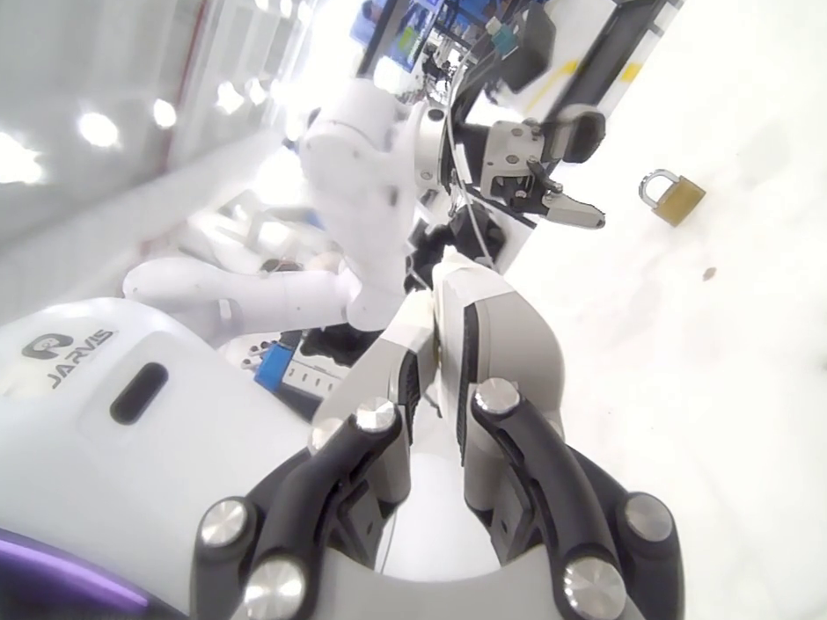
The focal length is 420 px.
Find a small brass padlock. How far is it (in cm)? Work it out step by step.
Location: (681, 198)
Opposite edges: (654, 212), (681, 176)
Size in pixels = sqrt((681 - 654)^2 + (212 - 176)^2) = 45 px
Real size ≈ 4.3 cm
Distance from the camera = focal length * real size / size in pixels = 420 * 4.3 / 45 = 40.1 cm
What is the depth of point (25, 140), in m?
3.242
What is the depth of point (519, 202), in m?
0.376
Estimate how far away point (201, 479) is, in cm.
36.3
